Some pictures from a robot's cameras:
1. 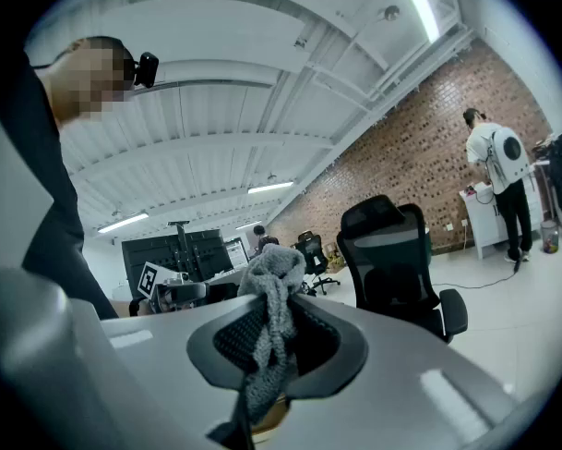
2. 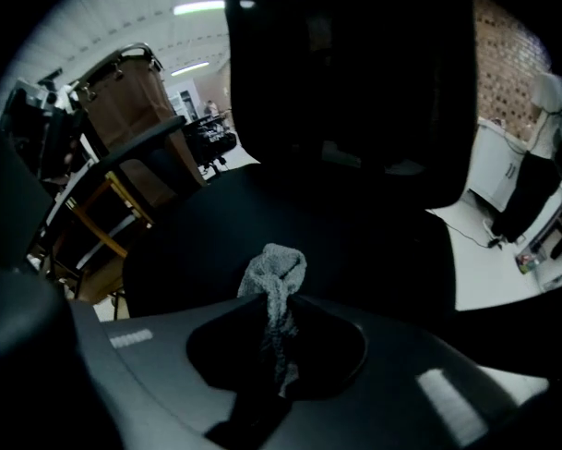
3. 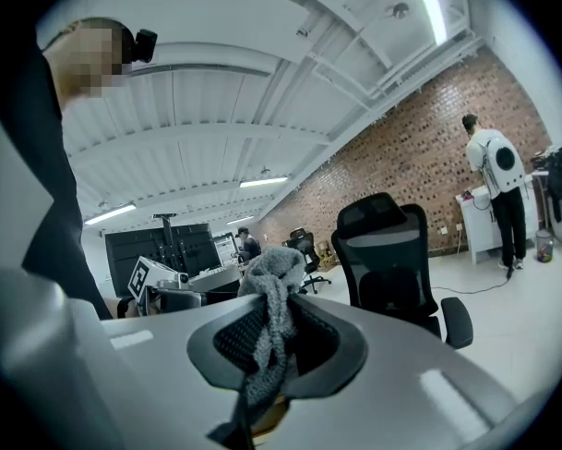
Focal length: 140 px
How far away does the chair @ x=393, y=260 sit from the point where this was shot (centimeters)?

57 centimetres.

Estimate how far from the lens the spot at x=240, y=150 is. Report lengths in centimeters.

232 centimetres.

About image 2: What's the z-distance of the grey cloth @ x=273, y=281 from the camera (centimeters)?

10 centimetres.

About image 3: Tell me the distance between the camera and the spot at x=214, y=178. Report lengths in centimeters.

283 centimetres.

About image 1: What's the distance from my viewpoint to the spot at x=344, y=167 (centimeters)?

277 centimetres.

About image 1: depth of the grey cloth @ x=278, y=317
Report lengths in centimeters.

9 centimetres.

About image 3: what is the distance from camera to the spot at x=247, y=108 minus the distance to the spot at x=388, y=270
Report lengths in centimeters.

95 centimetres.

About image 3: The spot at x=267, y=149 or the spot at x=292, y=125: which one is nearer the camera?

The spot at x=292, y=125.

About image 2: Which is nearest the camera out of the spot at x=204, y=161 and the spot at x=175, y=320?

The spot at x=175, y=320.

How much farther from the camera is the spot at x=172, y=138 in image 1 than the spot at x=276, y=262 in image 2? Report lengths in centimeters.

128 centimetres.

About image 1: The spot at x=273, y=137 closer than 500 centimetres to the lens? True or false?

True.

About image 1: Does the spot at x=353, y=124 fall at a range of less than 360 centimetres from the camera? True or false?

True.

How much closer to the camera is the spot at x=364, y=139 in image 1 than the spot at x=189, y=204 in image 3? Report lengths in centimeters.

123 centimetres.

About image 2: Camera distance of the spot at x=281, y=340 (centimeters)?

9 centimetres.

